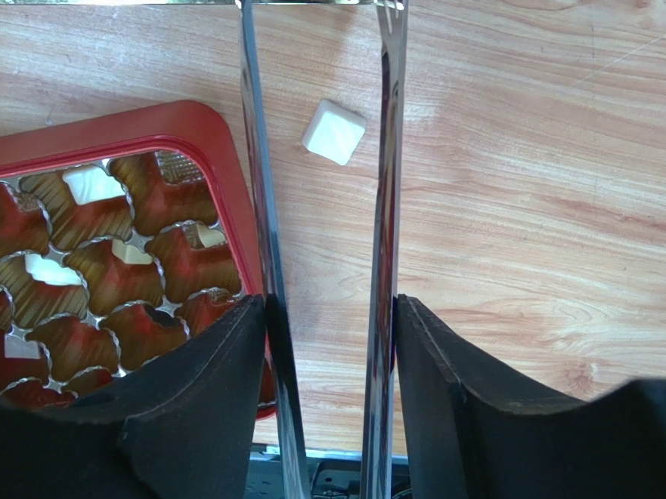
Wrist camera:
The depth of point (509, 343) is 36.0 cm.
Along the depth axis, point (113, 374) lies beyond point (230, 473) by 19.4 cm.
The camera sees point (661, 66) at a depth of 25.6 cm.
